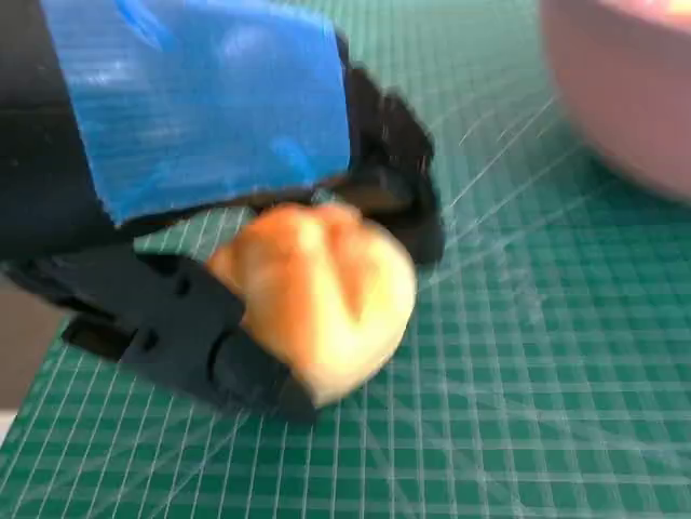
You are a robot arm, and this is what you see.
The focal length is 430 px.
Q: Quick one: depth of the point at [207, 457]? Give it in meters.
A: 0.150
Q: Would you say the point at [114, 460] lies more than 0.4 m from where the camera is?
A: no
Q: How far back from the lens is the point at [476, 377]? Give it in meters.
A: 0.152
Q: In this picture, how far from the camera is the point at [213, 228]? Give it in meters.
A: 0.215
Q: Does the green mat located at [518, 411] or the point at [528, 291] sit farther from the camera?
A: point at [528, 291]
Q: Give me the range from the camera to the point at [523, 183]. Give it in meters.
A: 0.201
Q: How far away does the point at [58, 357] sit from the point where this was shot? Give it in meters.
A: 0.184
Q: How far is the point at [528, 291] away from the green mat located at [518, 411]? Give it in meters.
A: 0.048
